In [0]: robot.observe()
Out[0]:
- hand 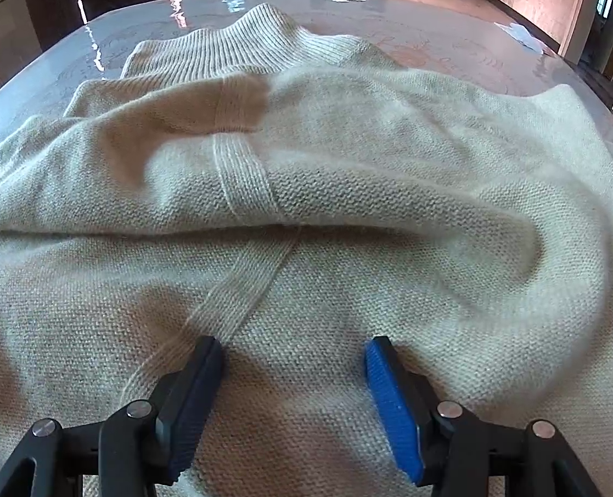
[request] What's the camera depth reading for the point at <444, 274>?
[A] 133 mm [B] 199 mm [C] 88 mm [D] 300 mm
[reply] [A] 133 mm
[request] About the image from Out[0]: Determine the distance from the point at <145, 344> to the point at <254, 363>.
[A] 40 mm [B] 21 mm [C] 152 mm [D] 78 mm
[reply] [A] 40 mm
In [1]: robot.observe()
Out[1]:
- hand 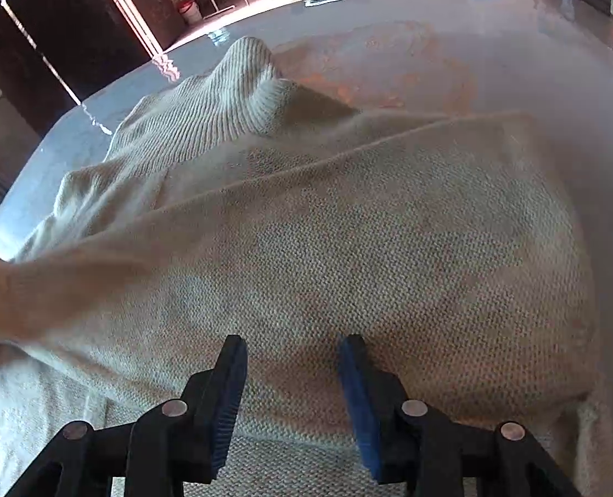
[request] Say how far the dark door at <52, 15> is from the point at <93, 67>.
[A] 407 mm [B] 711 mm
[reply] [B] 711 mm
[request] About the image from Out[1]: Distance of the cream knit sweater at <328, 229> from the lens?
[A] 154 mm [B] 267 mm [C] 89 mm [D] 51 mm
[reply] [A] 154 mm
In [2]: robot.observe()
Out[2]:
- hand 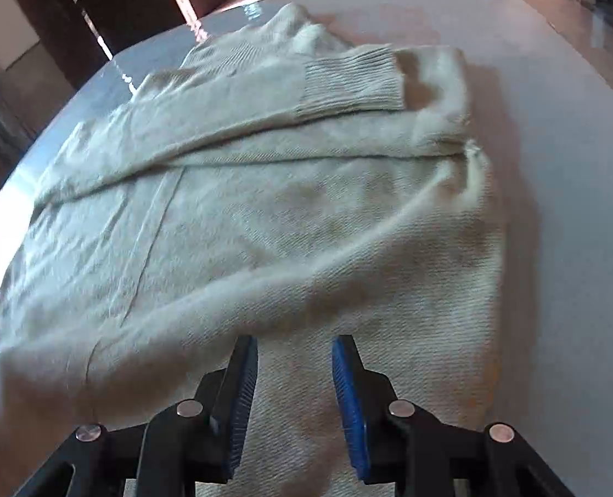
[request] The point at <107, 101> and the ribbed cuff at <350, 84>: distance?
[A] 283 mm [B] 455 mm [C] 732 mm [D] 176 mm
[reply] [B] 455 mm
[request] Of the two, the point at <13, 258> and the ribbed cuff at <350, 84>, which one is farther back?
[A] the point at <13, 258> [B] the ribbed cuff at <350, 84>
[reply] [A] the point at <13, 258>
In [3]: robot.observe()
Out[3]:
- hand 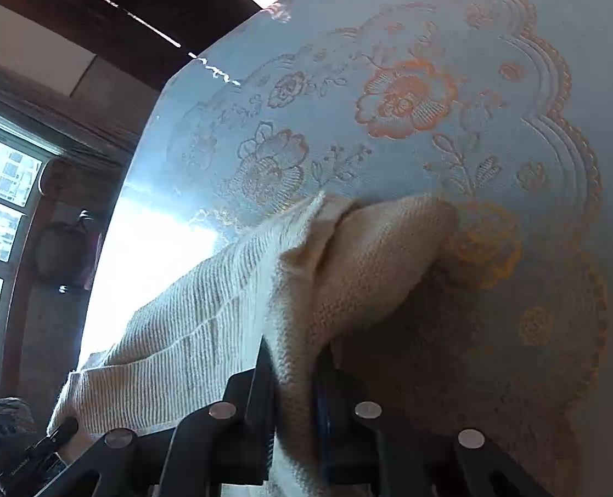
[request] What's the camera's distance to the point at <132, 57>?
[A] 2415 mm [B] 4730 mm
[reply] [A] 2415 mm
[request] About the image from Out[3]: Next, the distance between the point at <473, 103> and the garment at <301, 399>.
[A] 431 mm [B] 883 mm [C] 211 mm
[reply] [C] 211 mm
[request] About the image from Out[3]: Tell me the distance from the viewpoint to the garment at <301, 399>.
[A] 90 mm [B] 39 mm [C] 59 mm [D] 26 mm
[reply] [A] 90 mm
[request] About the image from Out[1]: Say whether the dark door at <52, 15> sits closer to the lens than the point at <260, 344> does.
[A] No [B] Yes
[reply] [A] No
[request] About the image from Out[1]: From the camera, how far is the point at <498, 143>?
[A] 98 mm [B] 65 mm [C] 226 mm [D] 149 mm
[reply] [D] 149 mm
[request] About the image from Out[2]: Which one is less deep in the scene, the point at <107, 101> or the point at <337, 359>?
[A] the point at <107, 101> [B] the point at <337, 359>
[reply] [B] the point at <337, 359>
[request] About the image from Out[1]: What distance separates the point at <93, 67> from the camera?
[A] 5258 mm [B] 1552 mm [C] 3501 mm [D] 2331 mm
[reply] [D] 2331 mm
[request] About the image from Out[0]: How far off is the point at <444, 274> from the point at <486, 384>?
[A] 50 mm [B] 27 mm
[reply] [A] 50 mm
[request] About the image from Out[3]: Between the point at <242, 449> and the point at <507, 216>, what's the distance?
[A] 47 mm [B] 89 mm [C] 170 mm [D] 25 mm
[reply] [C] 170 mm
